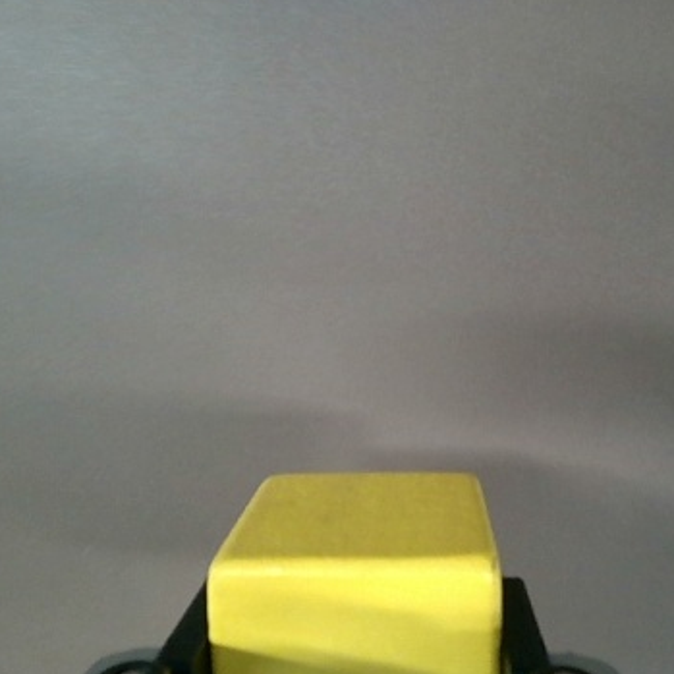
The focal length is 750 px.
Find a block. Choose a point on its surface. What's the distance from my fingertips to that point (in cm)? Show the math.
Where the fingertips would meet: at (370, 619), depth ≈ 16.4 cm
Block: at (356, 624), depth ≈ 12.8 cm
Ahead = object depth − fingertip depth = 12.8 − 16.4 = -3.6 cm
Right of the fingertips ≈ 0.0 cm
Down from the fingertips ≈ -1.2 cm
Total distance = √(ahead² + right² + down²) = √((-3.6)² + 0.0² + (-1.2)²) = 3.8 cm
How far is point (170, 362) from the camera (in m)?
0.227
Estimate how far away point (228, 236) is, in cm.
22.1
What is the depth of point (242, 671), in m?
0.128
